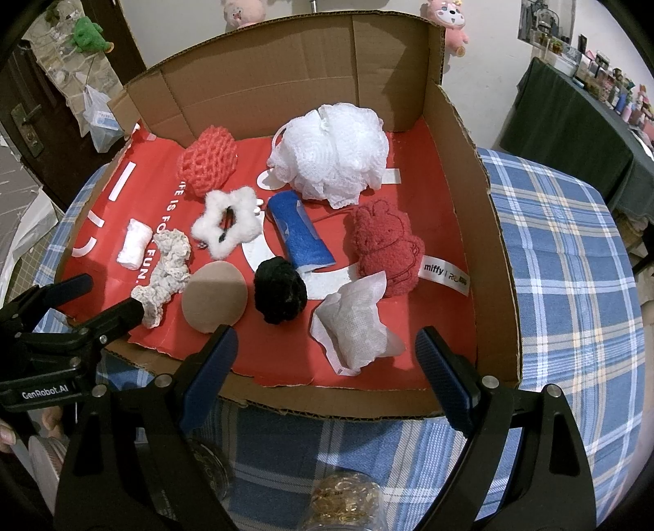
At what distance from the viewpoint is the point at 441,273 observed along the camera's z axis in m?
0.13

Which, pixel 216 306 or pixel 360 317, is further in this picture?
pixel 216 306

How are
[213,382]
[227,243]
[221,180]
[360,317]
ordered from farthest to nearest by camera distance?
1. [221,180]
2. [227,243]
3. [360,317]
4. [213,382]

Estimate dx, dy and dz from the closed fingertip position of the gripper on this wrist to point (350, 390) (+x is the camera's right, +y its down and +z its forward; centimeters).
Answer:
(1.3, 3.7, 0.0)

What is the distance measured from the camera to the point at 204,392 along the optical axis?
7.2cm

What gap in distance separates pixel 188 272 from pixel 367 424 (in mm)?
169

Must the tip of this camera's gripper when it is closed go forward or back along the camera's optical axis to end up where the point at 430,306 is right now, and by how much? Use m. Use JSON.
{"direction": "forward", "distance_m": 0.019}

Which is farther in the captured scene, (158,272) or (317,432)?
(158,272)

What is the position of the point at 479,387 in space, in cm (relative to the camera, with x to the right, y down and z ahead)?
(5.1, 4.2, 6.5)

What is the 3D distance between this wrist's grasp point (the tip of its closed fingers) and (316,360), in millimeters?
32

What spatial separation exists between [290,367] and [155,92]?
32.9cm

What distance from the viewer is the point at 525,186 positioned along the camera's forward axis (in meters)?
0.20

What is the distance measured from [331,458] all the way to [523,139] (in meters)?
1.26

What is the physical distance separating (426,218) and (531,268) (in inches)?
4.08

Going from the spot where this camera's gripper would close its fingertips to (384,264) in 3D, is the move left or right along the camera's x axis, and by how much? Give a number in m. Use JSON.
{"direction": "right", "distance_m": 0.033}

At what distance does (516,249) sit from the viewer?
0.17 m

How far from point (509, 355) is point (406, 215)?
107 millimetres

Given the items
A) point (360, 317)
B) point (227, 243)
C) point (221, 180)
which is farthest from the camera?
point (221, 180)

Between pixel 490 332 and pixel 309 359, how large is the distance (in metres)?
0.10

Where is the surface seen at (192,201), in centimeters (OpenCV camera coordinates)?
(-13.8, -6.1, 23.2)

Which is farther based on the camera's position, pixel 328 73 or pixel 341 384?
pixel 328 73

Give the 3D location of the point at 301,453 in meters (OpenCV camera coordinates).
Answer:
(-0.014, 0.119, 0.122)

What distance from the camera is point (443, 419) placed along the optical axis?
0.12 metres

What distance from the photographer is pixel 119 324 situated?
105 millimetres

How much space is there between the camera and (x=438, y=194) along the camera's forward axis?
0.17 m

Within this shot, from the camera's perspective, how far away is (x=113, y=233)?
8.12 inches

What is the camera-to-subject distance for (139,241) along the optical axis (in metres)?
0.20
